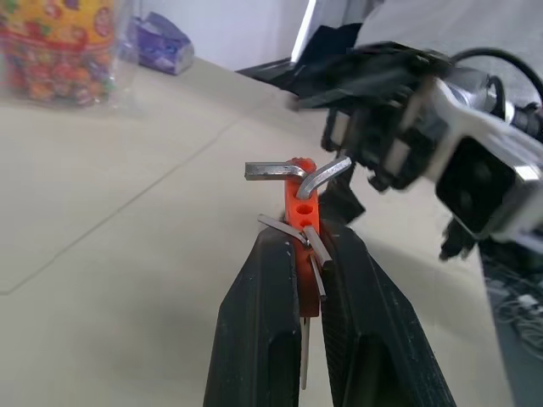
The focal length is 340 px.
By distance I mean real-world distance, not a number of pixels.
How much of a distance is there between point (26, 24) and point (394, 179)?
40.9 cm

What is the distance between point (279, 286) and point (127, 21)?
0.505 m

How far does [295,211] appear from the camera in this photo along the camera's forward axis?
0.291 ft

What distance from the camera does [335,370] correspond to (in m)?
0.068

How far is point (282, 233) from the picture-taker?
86mm

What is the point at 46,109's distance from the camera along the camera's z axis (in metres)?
0.398

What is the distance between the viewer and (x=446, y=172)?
0.558 feet

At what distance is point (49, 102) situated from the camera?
1.314ft

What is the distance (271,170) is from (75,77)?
41.6 centimetres

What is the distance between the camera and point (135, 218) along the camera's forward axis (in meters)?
0.302

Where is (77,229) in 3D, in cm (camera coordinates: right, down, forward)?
(-15.8, 1.9, 27.5)

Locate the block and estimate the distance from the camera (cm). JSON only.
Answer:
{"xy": [299, 202], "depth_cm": 9.0}

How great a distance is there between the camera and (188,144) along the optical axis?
0.426 m

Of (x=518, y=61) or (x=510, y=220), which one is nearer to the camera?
(x=510, y=220)

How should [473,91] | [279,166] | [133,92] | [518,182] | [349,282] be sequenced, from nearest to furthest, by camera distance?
[349,282] → [279,166] → [518,182] → [473,91] → [133,92]

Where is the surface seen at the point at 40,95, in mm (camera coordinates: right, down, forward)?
(-273, -133, 395)

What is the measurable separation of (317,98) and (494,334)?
1.061ft

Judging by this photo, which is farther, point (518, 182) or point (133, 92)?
point (133, 92)
